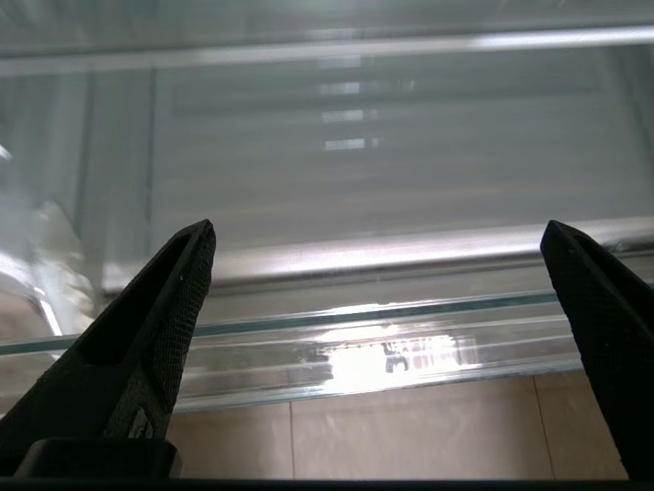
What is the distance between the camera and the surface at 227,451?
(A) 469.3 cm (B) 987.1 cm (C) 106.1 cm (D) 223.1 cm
C
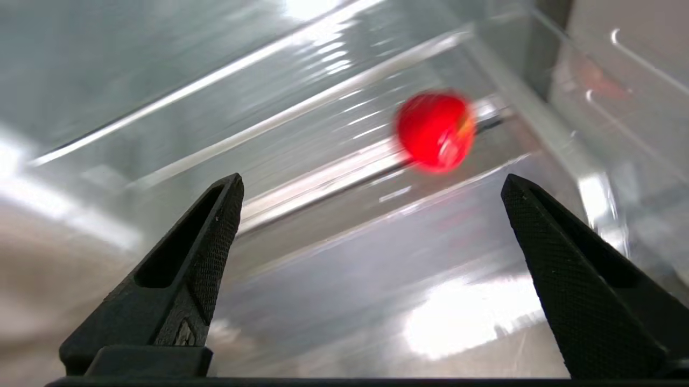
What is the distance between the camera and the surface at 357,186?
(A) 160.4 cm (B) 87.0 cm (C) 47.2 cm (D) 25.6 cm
C
